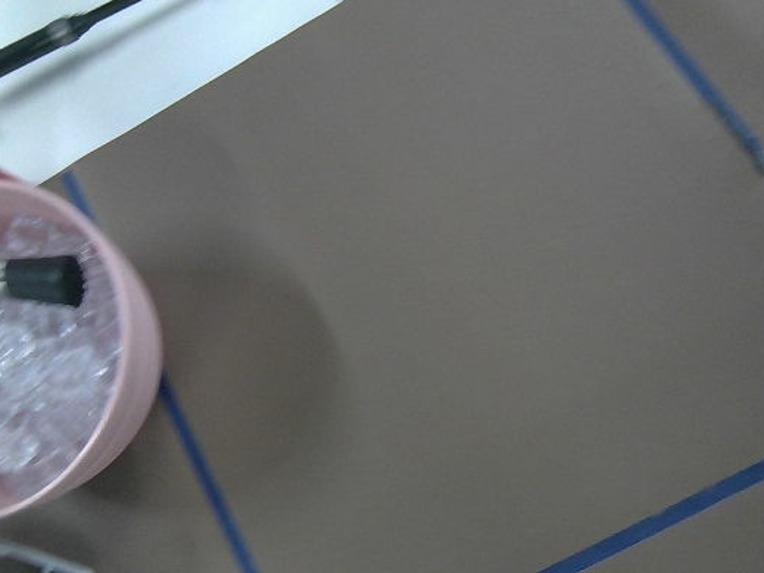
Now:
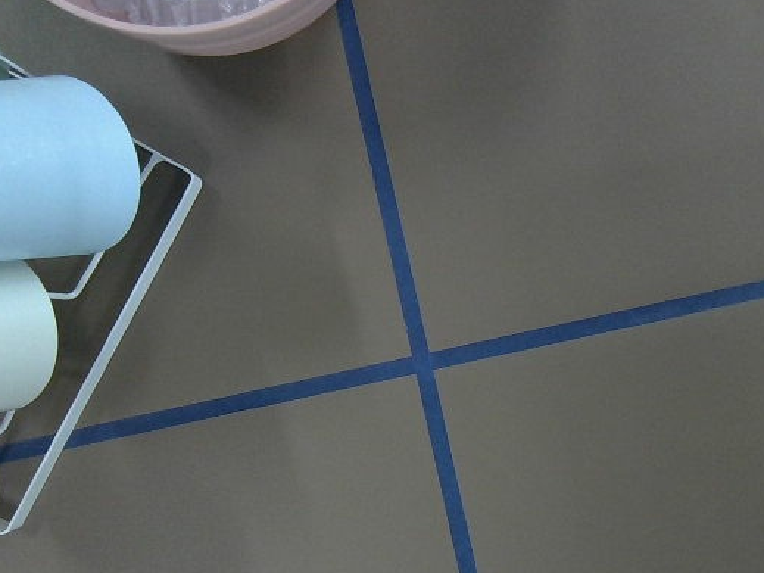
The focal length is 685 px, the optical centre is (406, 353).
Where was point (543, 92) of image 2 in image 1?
[347, 423]
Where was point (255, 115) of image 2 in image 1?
[124, 509]
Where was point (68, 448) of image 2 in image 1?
out of view
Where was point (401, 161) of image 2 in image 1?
[246, 515]
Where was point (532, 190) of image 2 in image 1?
[360, 511]
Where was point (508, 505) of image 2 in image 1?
out of view
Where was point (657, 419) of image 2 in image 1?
out of view
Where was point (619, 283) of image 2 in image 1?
out of view
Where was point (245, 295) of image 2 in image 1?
out of view
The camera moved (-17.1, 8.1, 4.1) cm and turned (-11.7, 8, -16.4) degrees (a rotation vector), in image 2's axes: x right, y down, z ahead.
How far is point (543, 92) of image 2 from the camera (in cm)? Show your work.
Match in image 1: (347, 423)
Lens distortion: small
With the camera's turn undone = (347, 423) rotated by (11.7, -8, 16.4) degrees = (252, 250)
Disparity in x = 252 − 543 = -291 px
Pixels from centre = 252 − 406 = -154 px
Depth = (focal length × move right − pixels from centre × move ahead) / disparity = (685 × (-17.1) − (-154) × 4.1) / (-291) = (-11713.5 − (-631.4)) / (-291) = -11082.1 / (-291) = 38.1 cm
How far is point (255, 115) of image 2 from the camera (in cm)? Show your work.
Match in image 1: (124, 509)
Lens distortion: small
With the camera's turn undone = (124, 509) rotated by (11.7, -8, 16.4) degrees = (-5, 270)
Disparity in x = -5 − 255 = -260 px
Pixels from centre = -5 − 406 = -411 px
Depth = (focal length × move right − pixels from centre × move ahead) / disparity = (685 × (-17.1) − (-411) × 4.1) / (-260) = (-11713.5 − (-1685.1)) / (-260) = -10028.4 / (-260) = 38.6 cm
